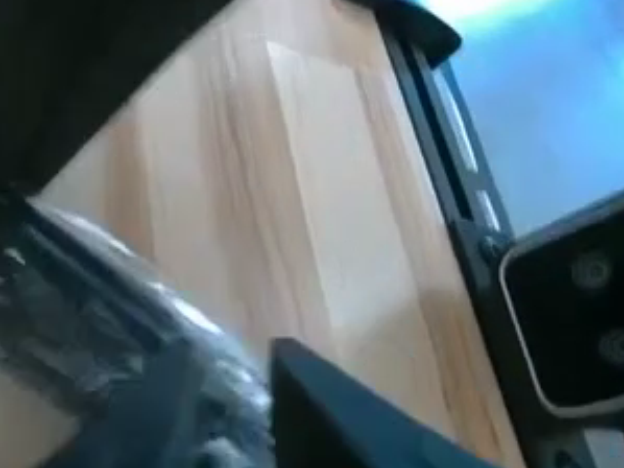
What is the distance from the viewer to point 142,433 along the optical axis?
0.069 m

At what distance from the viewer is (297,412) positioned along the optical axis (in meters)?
0.088

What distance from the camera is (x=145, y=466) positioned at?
62 mm

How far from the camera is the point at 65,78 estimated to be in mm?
101

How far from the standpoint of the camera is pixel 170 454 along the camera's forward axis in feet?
0.213
